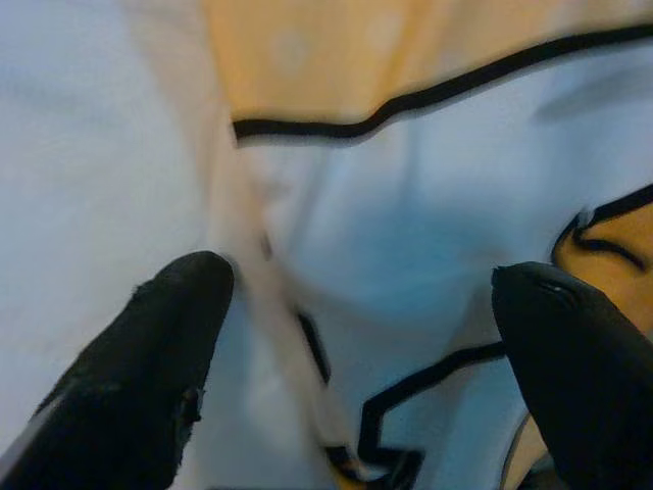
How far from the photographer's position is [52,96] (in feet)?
0.341

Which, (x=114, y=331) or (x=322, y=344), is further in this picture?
(x=322, y=344)

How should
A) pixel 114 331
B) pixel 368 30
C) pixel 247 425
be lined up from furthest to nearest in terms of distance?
pixel 247 425 > pixel 368 30 > pixel 114 331

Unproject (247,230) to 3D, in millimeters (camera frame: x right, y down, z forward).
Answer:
(-22, -4, 107)

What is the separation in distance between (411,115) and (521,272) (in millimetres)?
45

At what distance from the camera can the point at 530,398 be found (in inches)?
3.32

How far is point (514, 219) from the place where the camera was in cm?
10.8

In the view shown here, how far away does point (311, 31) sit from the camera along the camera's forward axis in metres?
0.094

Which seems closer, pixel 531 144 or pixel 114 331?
pixel 114 331

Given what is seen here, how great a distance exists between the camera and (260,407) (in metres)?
0.118

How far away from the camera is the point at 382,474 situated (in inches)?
4.95

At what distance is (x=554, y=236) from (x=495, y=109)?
38 mm

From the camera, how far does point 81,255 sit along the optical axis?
100 millimetres

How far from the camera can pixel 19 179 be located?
0.331 ft

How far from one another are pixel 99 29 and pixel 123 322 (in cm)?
8.3

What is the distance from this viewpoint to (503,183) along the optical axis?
10.5 centimetres

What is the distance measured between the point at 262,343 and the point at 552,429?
7.2 centimetres

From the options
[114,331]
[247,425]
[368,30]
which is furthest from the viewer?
[247,425]

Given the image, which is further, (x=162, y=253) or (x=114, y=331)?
(x=162, y=253)

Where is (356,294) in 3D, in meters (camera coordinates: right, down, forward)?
(0.007, 0.013, 0.110)

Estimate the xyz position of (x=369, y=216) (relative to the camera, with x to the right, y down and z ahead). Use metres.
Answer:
(0.010, -0.007, 0.104)

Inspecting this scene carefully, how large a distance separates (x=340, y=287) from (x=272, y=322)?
22 millimetres

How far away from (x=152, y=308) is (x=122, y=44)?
7.6cm
